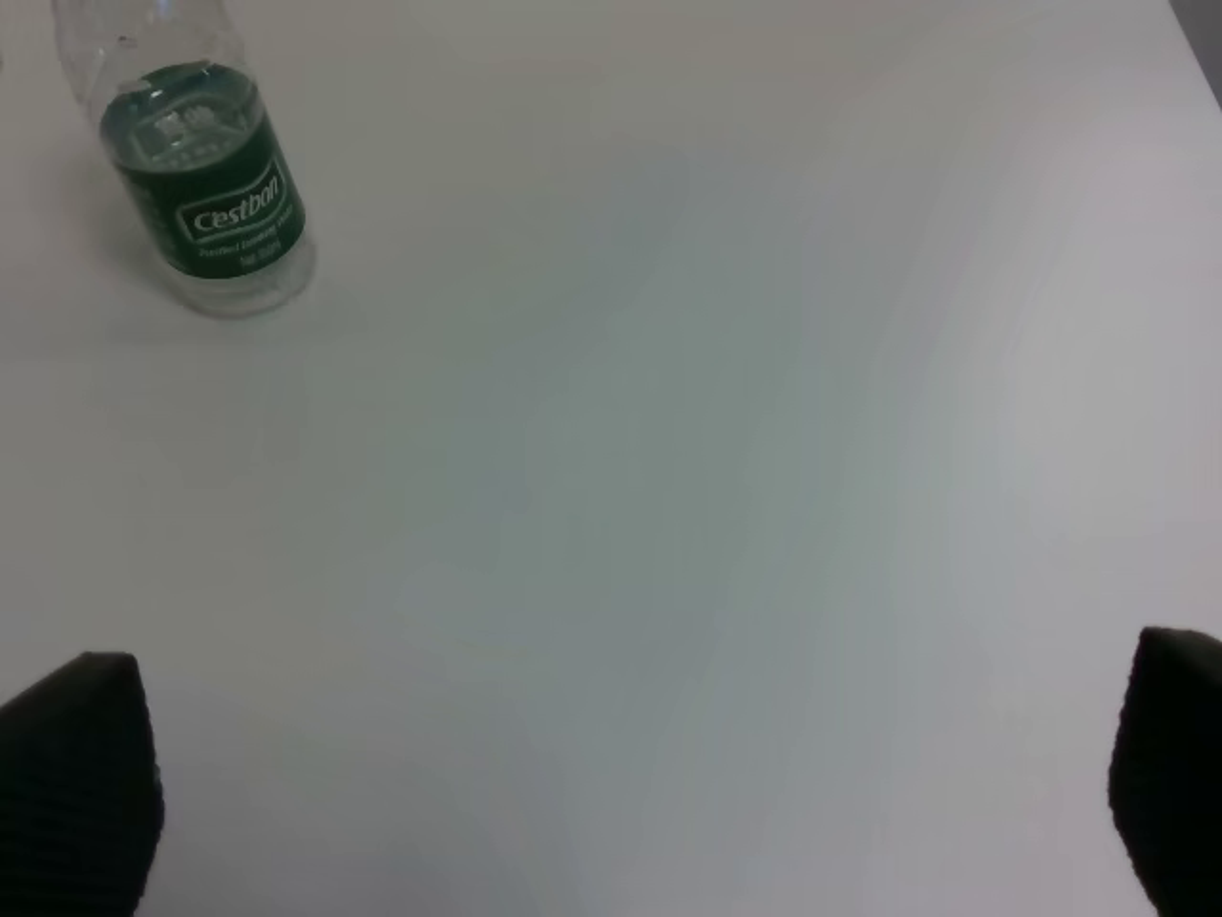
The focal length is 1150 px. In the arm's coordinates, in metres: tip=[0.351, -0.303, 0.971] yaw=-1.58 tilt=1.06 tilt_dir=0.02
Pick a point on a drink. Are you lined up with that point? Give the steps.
Drink: at (201, 182)
Spot straight below the gripper: below the picture
Offset right in the picture: about -0.143 m
Offset up in the picture: about 0.257 m
Picture right, in the arm's axes = (cos(yaw), sin(yaw)) = (cos(-1.58), sin(-1.58)) = (-0.009, -1.000)
Picture up, in the arm's axes = (-sin(yaw), cos(yaw)) = (1.000, -0.009)
Move = offset right * picture right + offset up * picture up = -0.143 * (-0.009, -1.000) + 0.257 * (1.000, -0.009) = (0.258, 0.141) m
Goal = tip + move = (0.351, -0.303) + (0.258, 0.141) = (0.609, -0.162) m
Length of the move = sqrt(0.258^2 + 0.141^2) = 0.294 m
Lined up (within 0.02 m)? 0.294 >= 0.02, so no
